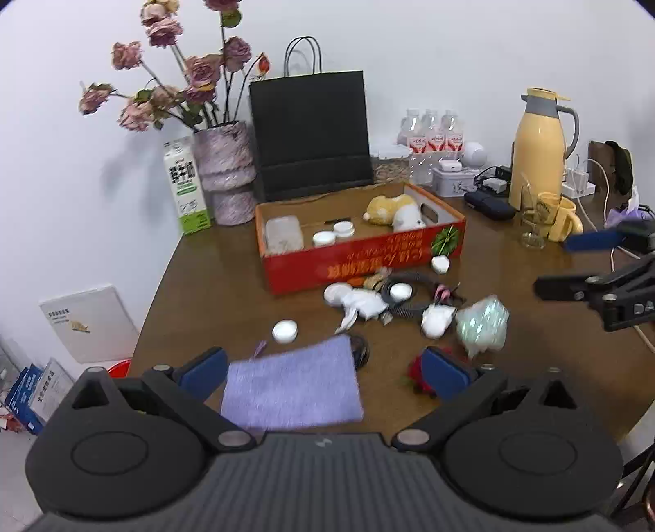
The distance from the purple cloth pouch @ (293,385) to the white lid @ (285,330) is 3 in.
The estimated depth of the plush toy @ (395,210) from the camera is 23 in.
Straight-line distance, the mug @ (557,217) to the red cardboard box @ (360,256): 17 in.
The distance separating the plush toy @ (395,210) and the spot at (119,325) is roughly 39 in.
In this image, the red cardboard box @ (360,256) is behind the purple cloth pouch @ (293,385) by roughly 5 in.
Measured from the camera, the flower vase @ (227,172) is 25 in away.
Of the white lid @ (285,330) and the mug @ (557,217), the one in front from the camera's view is the white lid.
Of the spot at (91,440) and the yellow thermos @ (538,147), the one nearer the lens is the spot at (91,440).
